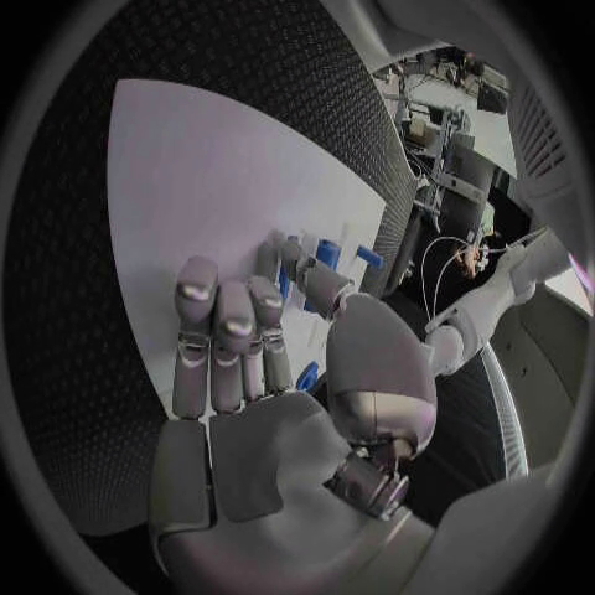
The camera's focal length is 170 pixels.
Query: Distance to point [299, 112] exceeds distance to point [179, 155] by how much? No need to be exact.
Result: 4 cm
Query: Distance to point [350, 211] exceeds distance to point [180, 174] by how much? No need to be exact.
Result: 13 cm
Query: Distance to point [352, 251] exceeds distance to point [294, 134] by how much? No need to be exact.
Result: 14 cm
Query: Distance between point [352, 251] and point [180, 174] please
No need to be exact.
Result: 23 cm
